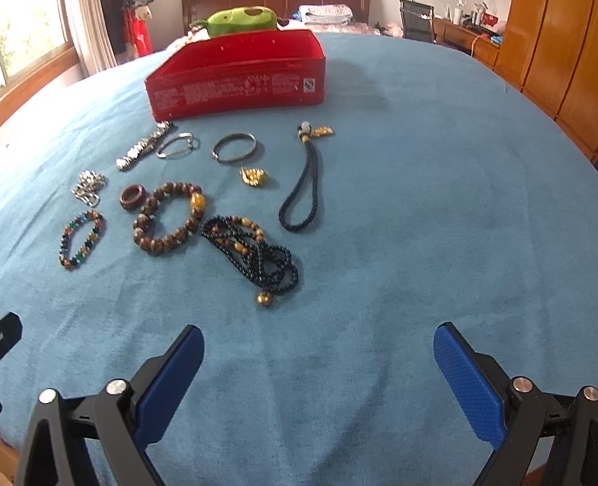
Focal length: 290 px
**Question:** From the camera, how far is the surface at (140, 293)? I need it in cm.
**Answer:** Depth: 19.2 centimetres.

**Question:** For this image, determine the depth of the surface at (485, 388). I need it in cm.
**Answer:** The camera is 6.2 centimetres from the surface at (485, 388).

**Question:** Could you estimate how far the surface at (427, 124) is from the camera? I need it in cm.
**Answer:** It's roughly 32.9 centimetres from the lens.

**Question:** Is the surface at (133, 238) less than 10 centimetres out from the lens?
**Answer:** No

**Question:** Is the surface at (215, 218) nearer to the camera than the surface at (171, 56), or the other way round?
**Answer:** The surface at (215, 218) is in front.

